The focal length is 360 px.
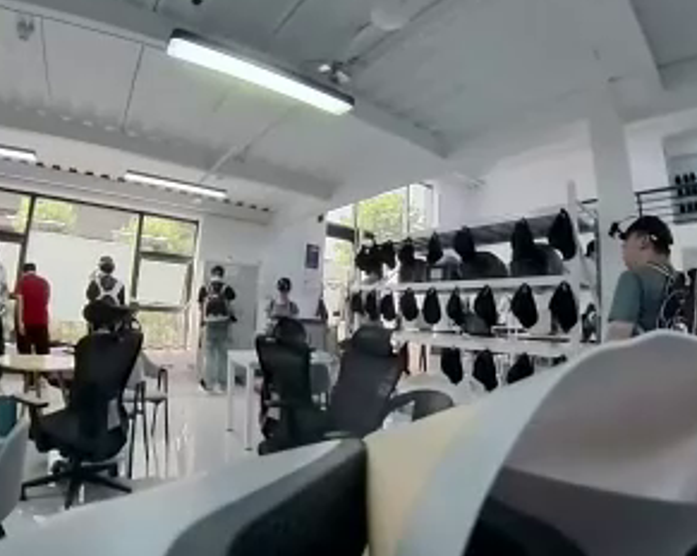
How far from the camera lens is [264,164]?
4.041 metres

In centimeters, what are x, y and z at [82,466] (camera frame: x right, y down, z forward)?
(-153.1, 109.5, 169.2)

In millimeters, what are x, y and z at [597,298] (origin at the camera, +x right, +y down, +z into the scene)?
(1615, 142, 2069)

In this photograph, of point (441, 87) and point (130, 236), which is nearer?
point (441, 87)

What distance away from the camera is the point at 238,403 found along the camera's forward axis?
386.2 centimetres

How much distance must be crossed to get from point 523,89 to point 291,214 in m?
3.533

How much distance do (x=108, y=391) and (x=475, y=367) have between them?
2126mm

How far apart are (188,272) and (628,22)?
5179mm

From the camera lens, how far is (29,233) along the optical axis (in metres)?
3.718

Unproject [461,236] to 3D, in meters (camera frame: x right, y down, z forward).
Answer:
(0.772, -0.287, 2.399)

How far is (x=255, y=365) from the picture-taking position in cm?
290.0

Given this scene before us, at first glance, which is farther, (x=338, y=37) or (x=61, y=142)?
(x=61, y=142)

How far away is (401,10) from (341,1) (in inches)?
17.59

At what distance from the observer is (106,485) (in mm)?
1688

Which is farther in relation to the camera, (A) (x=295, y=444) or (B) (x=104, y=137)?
(B) (x=104, y=137)

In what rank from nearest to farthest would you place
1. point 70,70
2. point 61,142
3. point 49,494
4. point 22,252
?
point 49,494 < point 70,70 < point 61,142 < point 22,252

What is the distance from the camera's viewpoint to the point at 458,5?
1.653 metres

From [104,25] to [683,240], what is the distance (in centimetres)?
896.8

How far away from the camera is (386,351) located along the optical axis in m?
1.979

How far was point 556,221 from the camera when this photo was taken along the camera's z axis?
74.38 inches

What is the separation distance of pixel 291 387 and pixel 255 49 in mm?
2180

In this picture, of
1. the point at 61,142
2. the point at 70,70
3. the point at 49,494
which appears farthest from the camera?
the point at 61,142

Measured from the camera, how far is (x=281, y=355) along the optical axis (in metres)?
2.143
